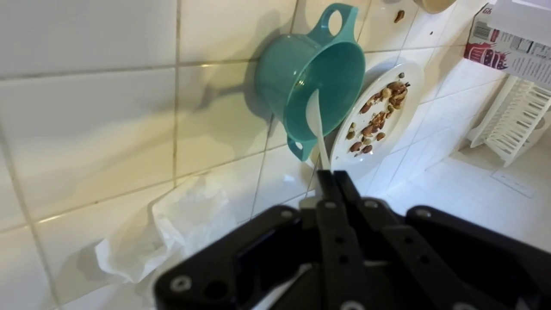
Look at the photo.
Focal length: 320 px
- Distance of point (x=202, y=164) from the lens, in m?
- Estimated at 0.316 metres.
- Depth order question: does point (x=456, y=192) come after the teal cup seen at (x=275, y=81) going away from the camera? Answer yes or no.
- yes
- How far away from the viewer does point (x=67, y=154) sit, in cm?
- About 22.4 centimetres.
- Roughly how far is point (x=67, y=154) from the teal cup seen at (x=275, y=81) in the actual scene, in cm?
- Straight line: 16.3 centimetres.
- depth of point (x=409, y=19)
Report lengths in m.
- Looks like 0.413 metres.
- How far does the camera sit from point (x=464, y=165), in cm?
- It's roughly 101.9 centimetres from the lens.
